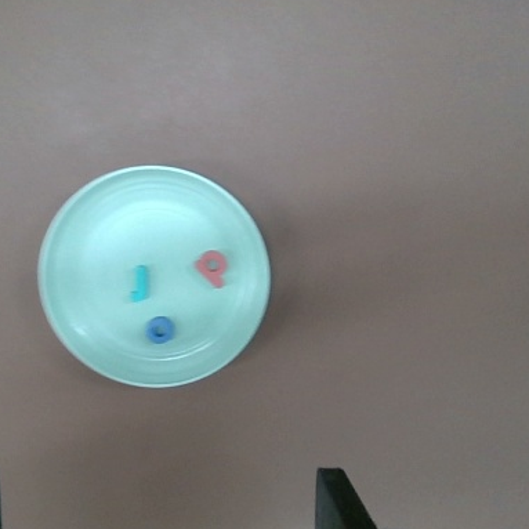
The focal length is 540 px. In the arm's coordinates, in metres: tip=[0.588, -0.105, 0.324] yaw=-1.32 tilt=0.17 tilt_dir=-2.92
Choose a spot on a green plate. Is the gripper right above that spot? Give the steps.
Green plate: at (154, 261)
Spot straight below the gripper: (183, 256)
Gap right in the picture ≈ -0.026 m
Gap up in the picture ≈ -0.005 m
Picture right, in the arm's axes = (cos(yaw), sin(yaw)) = (cos(-1.32), sin(-1.32)) = (0.248, -0.969)
Picture up, in the arm's axes = (-sin(yaw), cos(yaw)) = (0.969, 0.248)
Move = gap right × picture right + gap up × picture up = -0.026 × (0.248, -0.969) + (-0.005) × (0.969, 0.248) = (-0.011, 0.024) m
New position = tip + move = (0.588, -0.105) + (-0.011, 0.024) = (0.577, -0.081) m
Length of the move = √((-0.011)² + 0.024²) = 0.026 m
Lined up (within 0.02 m)? 0.026 ≥ 0.02, so no
